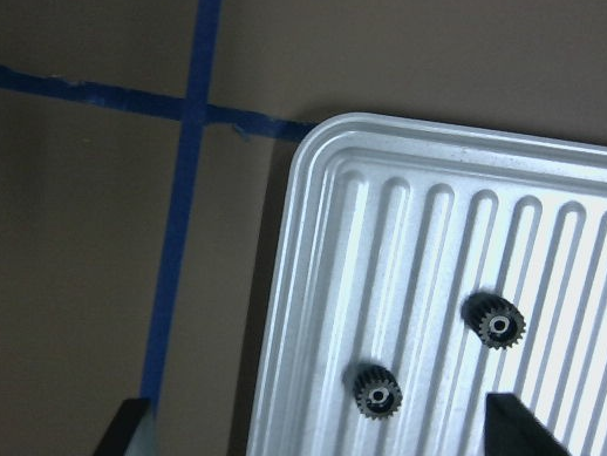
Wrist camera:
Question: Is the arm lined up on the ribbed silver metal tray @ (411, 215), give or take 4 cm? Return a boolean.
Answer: False

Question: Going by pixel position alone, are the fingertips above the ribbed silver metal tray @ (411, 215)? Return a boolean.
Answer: False.

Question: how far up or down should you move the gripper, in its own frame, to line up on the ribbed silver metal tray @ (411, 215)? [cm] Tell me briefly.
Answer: It's 5.0 cm up in the gripper's frame.

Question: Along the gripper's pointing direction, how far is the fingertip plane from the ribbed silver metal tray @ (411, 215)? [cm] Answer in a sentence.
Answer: The fingertips would draw level with the ribbed silver metal tray @ (411, 215) after a forward move of 8.6 cm.

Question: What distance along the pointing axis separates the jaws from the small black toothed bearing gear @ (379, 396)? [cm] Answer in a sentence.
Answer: Only counting the approach direction, the small black toothed bearing gear @ (379, 396) is forward of the fingertip plane by 8.6 cm.

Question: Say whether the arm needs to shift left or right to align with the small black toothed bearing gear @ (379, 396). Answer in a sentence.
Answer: To center on the small black toothed bearing gear @ (379, 396), the arm must translate right.

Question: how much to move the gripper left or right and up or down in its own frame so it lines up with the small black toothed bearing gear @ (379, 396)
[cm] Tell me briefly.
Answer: Move the gripper 3.5 cm right and 3.4 cm down.

